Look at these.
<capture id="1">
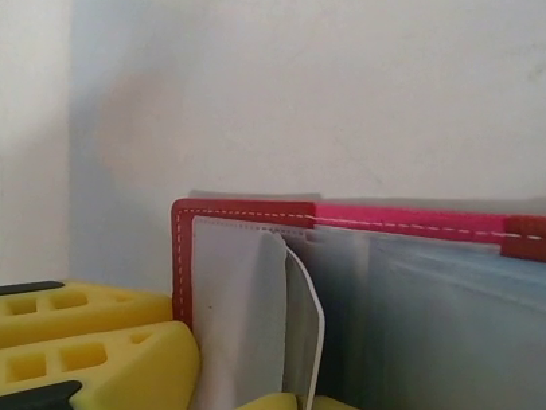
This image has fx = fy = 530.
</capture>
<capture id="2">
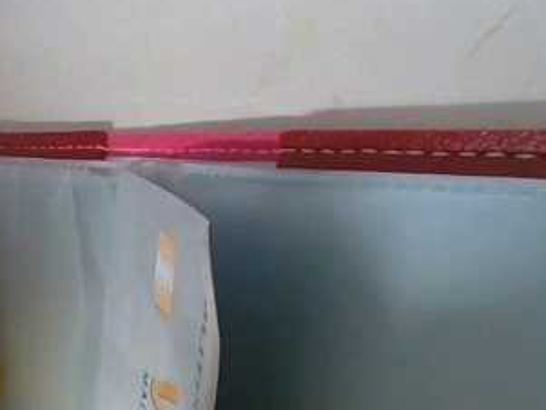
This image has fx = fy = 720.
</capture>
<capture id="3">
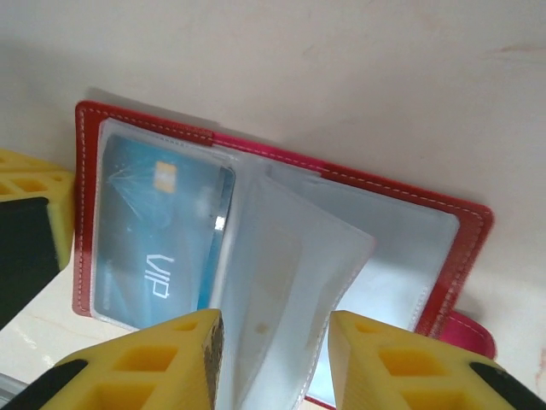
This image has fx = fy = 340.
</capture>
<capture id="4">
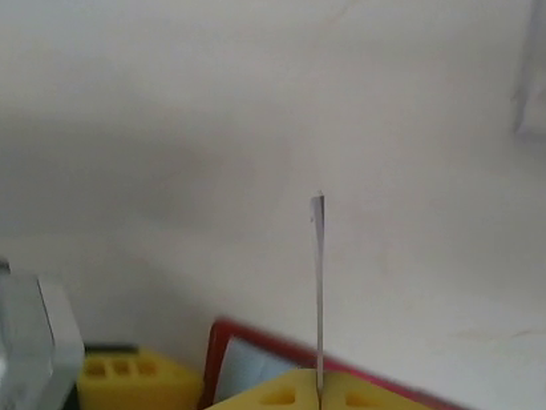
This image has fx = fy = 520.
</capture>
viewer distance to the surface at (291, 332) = 0.238 m
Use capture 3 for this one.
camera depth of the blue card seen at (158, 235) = 0.139 m
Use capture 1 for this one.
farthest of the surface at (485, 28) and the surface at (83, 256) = the surface at (83, 256)
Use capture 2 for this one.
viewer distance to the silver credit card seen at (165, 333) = 0.101 m
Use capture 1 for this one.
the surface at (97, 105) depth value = 0.221 m
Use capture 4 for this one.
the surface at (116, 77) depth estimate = 0.299 m
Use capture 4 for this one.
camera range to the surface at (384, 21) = 0.218 m
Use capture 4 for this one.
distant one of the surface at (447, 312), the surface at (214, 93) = the surface at (214, 93)
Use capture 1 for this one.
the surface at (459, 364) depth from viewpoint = 0.079 m
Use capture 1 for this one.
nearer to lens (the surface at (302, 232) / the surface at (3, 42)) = the surface at (302, 232)
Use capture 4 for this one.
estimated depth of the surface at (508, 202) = 0.190 m
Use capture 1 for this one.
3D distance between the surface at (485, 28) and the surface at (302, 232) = 0.052 m
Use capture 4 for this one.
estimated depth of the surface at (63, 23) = 0.323 m
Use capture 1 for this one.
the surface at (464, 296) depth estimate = 0.079 m
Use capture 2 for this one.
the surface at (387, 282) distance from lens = 0.085 m
